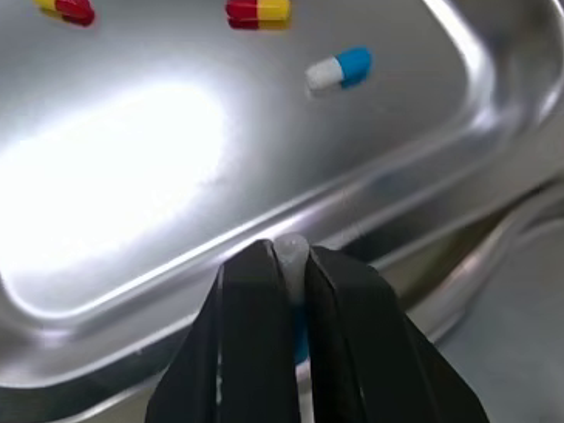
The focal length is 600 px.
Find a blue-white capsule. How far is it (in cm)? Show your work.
Pixel: (343, 68)
Opposite edges: (308, 84), (371, 59)
Span in pixels = √((371 - 308)² + (84 - 59)²) = 68 px
Physical span ≈ 2.1 cm
Distance from the camera = focal length · physical span / span in pixels = 600 · 2.1 / 68 = 18.5 cm
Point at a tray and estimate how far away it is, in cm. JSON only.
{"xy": [45, 182], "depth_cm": 18.0}
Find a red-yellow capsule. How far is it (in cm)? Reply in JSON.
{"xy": [62, 2], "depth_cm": 19.3}
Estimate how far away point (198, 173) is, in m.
0.18
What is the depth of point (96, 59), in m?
0.19
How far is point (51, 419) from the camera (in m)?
0.14
